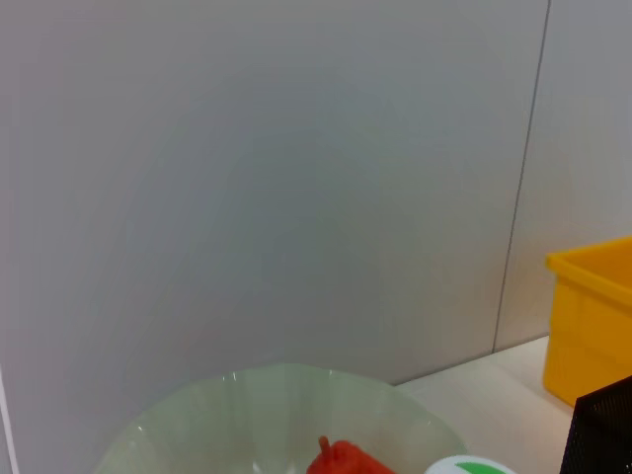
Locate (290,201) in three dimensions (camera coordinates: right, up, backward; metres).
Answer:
(-0.012, 0.024, -0.386)

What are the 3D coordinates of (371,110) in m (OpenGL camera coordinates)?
(0.041, 0.085, -0.394)

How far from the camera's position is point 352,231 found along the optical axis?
1.377 ft

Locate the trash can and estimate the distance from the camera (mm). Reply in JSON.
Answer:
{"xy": [592, 316], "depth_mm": 435}

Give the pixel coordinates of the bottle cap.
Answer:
(474,466)

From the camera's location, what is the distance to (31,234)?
31.2cm

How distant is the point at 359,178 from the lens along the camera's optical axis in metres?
0.408

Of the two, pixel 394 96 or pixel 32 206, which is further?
pixel 394 96

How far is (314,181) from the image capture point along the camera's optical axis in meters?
0.389

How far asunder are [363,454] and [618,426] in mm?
125

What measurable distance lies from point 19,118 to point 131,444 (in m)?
0.185

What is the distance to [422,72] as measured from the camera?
404 mm

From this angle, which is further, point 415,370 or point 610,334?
point 415,370

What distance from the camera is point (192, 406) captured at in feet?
1.235

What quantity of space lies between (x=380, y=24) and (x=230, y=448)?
0.283m

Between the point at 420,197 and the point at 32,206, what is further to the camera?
the point at 420,197

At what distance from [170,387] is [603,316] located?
30.1 centimetres

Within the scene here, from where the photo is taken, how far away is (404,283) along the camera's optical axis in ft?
1.522

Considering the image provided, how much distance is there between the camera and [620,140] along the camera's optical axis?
1.767ft
